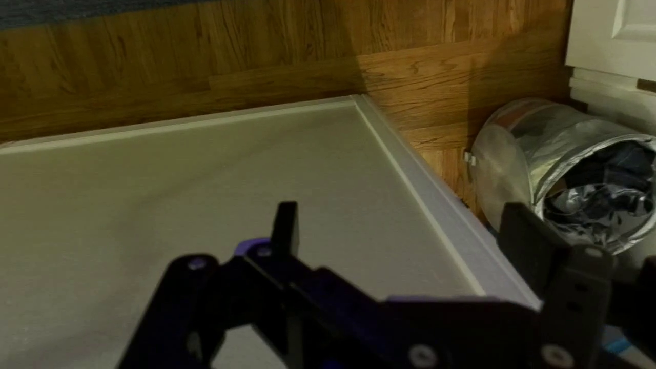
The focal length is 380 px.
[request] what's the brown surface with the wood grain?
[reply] a wooden floor
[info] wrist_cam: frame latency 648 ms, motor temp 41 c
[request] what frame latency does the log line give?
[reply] the frame latency is 648 ms.
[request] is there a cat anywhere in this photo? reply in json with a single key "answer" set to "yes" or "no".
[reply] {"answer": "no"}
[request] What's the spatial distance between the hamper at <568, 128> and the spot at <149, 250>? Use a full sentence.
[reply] The straight-line distance between the hamper at <568, 128> and the spot at <149, 250> is 1.26 metres.
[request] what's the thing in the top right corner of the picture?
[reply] a white panelled cabinet door
